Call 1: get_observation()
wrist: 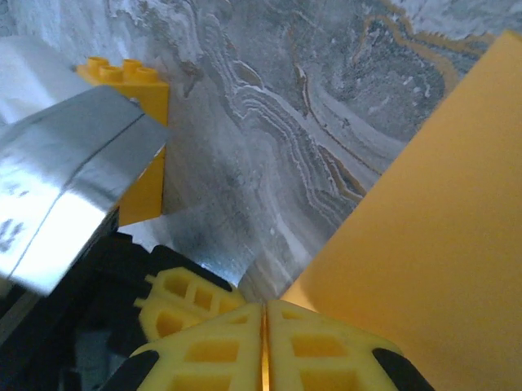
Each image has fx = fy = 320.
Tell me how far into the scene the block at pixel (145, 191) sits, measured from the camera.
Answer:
Approx. 17.2 cm.
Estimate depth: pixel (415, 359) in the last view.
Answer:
Approx. 8.3 cm.
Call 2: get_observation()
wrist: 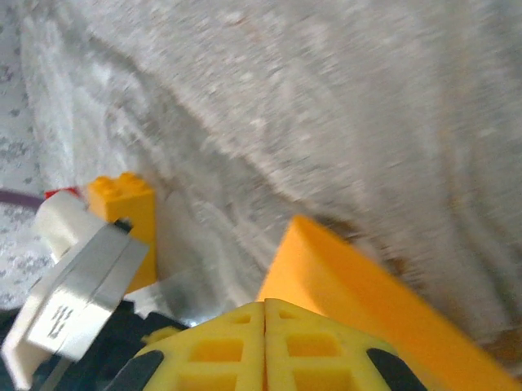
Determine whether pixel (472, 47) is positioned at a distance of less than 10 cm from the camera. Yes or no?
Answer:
Yes.
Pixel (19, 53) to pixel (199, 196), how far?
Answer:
Approx. 44.6 cm.
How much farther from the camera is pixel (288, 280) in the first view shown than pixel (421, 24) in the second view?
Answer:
4.2 cm.
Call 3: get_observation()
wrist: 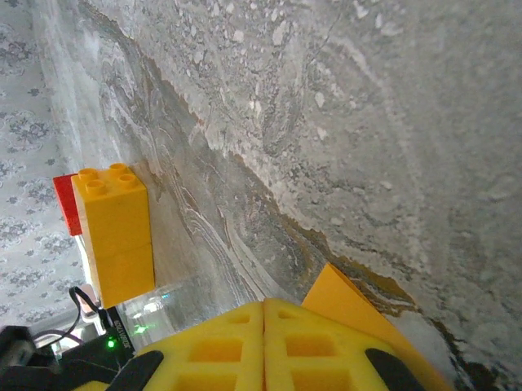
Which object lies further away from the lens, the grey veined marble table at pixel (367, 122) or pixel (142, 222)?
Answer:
Pixel (142, 222).
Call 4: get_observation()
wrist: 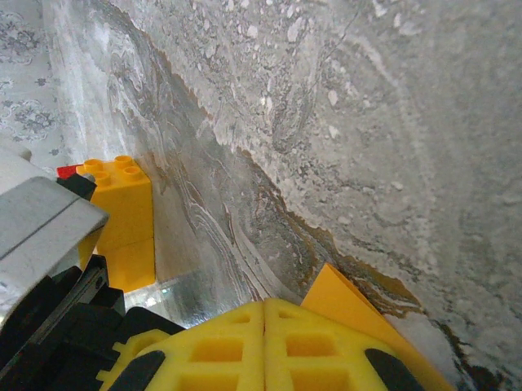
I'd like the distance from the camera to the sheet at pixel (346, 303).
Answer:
Approx. 7.1 cm.
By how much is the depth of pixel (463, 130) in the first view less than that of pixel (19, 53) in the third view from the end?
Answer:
36.8 cm.
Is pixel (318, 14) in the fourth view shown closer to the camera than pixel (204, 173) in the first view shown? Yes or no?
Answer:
Yes.
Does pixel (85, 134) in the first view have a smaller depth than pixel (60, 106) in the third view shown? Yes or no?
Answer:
Yes.
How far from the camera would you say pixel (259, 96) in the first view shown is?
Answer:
Approx. 10.9 cm.
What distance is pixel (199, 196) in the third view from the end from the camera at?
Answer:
Approx. 16.9 cm.
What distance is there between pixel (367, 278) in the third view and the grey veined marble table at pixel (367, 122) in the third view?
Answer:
Approx. 3.2 cm.
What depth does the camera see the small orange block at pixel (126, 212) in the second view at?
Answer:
Approx. 20.0 cm.
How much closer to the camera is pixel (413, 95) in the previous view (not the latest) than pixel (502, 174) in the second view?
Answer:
2.2 cm.
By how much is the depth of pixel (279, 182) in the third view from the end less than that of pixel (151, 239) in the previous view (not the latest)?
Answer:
6.6 cm.
